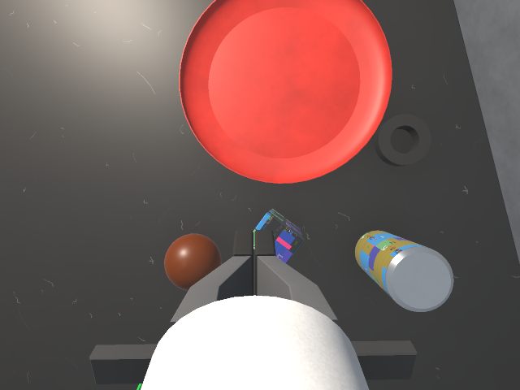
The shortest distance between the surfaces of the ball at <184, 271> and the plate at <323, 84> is 8 cm.
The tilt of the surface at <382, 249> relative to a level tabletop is 90 degrees.
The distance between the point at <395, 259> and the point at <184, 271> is 21 cm.
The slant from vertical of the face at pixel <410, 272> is 90 degrees.
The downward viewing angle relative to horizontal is 85 degrees.
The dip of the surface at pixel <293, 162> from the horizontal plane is 15 degrees.
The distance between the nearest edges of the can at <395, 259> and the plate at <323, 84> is 8 cm.
